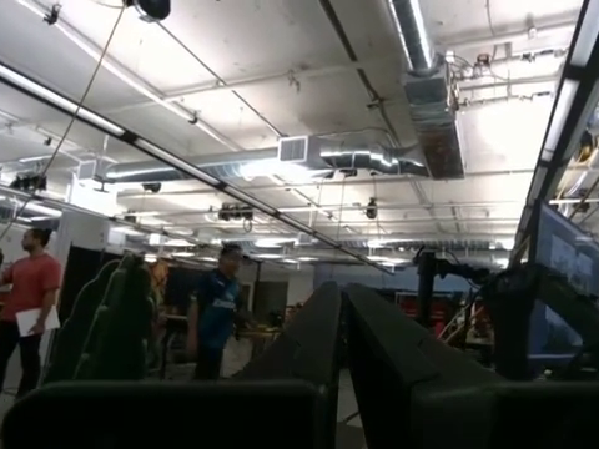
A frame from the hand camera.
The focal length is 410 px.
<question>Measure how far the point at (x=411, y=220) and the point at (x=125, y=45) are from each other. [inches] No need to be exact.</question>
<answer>136 inches or so.</answer>
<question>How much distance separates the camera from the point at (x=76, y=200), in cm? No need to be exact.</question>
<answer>The camera is 455 centimeters from the point at (x=76, y=200).</answer>
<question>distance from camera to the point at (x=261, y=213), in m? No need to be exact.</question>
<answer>4.88 meters from the camera.</answer>
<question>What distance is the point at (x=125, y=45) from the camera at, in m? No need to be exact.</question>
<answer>Maybe 2.67 meters.</answer>
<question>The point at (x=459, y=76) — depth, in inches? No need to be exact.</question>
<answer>Looks like 99 inches.</answer>
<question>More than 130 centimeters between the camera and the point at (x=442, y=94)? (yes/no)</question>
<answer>yes</answer>
